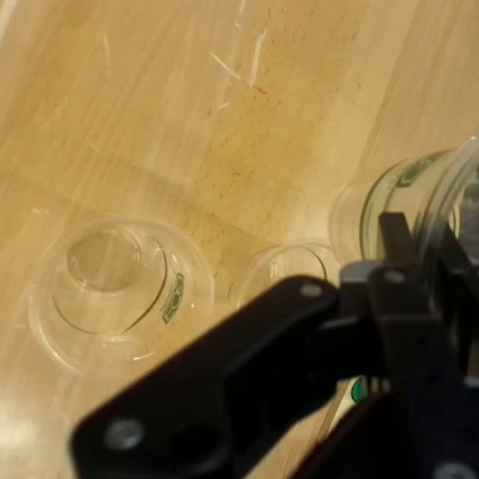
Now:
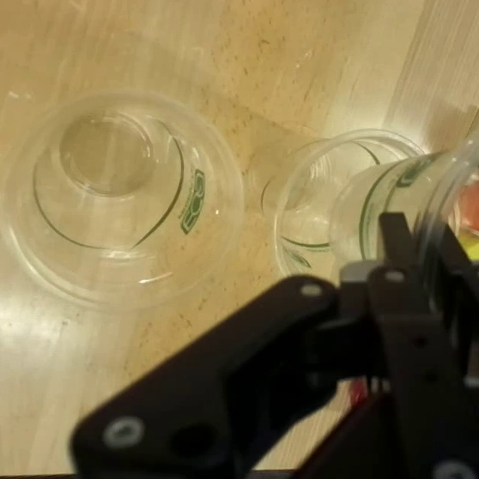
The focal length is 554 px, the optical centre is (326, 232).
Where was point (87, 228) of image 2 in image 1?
[81, 318]
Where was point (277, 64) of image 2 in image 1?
[246, 190]
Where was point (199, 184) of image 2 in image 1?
[179, 284]
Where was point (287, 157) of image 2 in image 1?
[251, 263]
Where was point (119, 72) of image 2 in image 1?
[121, 195]
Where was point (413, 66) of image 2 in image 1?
[356, 193]
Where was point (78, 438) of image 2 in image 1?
on the gripper
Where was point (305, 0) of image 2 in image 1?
[270, 143]
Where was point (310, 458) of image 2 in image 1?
on the gripper
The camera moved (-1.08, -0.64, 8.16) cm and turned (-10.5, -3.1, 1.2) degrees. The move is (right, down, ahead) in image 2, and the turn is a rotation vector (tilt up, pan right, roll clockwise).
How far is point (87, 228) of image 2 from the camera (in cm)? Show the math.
Match in image 1: (81, 318)
Lens distortion: small
With the camera's turn undone = (81, 318) rotated by (10.5, 3.1, -1.2) degrees = (120, 220)
Parallax in x = 120 - 87 = 33 px
Pixels from centre = 120 - 326 = -206 px
Depth = (focal length * move right - pixels from centre * move ahead) / parallax = (554 * (-1.08) - (-206) * 8.16) / 33 = (-598.32 - (-1680.96)) / 33 = 1082.64 / 33 = 32.8 cm
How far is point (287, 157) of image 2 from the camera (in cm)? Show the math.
Match in image 1: (251, 263)
Lens distortion: small
With the camera's turn undone = (251, 263) rotated by (10.5, 3.1, -1.2) degrees = (281, 162)
Parallax in x = 281 - 287 = -6 px, too small to triangulate
Estimated depth ~ 36.9 cm
